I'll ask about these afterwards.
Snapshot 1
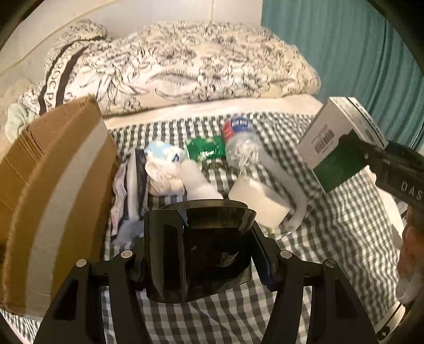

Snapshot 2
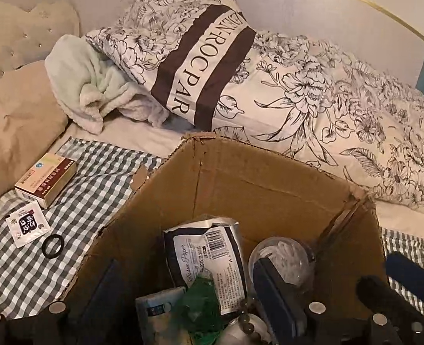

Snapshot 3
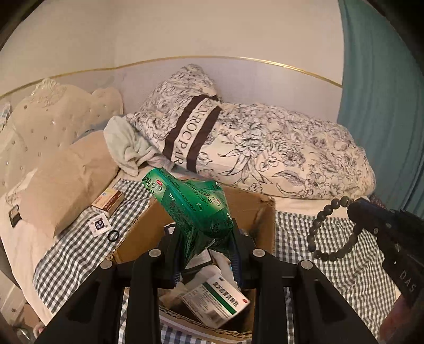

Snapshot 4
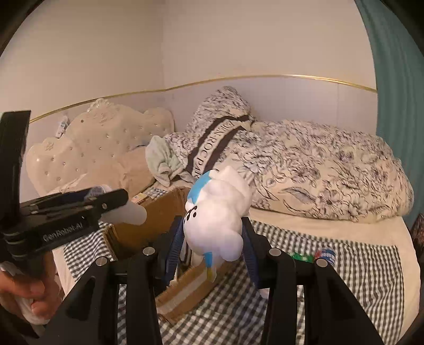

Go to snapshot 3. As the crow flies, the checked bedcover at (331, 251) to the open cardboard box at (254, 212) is 30.2cm.
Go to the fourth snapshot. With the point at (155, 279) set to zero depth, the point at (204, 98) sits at 137.5cm.
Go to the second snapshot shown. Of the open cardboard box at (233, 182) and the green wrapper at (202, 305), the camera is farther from the open cardboard box.
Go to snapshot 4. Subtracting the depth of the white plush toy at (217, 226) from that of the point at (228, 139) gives 55.3cm.
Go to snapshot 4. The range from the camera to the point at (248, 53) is 102.1cm.
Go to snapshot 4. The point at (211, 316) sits 25.1cm from the camera.
